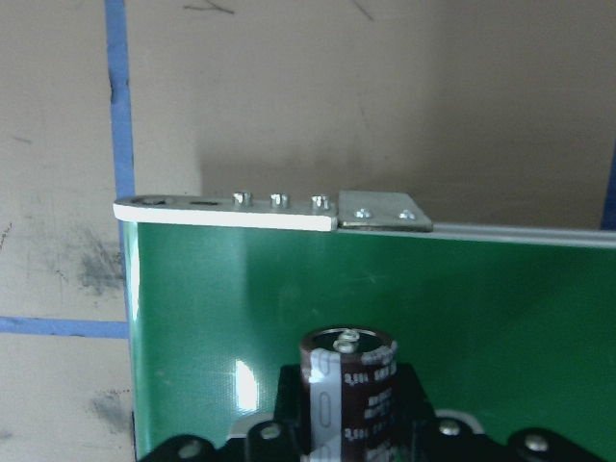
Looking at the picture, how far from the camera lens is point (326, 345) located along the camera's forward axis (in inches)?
5.48

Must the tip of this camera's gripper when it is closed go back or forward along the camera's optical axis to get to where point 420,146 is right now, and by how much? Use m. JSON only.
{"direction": "forward", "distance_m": 0.055}

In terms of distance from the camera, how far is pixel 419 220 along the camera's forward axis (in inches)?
6.38

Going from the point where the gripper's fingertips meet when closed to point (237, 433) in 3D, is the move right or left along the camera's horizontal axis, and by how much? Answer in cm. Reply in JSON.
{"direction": "left", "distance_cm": 3.2}

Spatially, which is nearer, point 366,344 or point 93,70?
point 366,344

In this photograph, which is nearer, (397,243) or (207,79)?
(397,243)

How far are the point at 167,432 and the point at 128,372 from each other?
87 mm

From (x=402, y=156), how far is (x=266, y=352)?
0.113 metres

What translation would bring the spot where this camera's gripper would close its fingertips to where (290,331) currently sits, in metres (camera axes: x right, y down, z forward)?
(-0.020, -0.020, 0.008)

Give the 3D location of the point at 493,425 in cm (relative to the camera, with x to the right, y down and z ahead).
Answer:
(7.0, 7.6, 17.2)

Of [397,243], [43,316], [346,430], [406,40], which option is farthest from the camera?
[43,316]

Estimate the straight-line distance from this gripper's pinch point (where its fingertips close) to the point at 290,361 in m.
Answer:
0.024

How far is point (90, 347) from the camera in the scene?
253 mm

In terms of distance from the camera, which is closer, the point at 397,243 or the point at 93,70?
the point at 397,243

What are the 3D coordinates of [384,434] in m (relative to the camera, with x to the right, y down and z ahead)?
(0.021, 0.061, 0.132)

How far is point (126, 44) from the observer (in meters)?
0.215

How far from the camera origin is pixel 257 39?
0.210 meters

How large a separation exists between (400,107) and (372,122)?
1.5 cm

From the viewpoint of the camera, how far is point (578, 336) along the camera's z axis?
0.162 metres

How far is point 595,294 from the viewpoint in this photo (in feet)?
0.518

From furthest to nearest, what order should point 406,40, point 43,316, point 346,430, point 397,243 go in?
point 43,316 → point 406,40 → point 397,243 → point 346,430

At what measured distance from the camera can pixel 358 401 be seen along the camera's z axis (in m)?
0.129

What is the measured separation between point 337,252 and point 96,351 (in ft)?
0.566

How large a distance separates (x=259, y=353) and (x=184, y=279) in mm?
40

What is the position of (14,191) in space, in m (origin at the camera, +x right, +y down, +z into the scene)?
(-0.157, -0.021, 0.235)

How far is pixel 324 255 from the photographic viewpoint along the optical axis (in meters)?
0.160

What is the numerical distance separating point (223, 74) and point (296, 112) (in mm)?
39
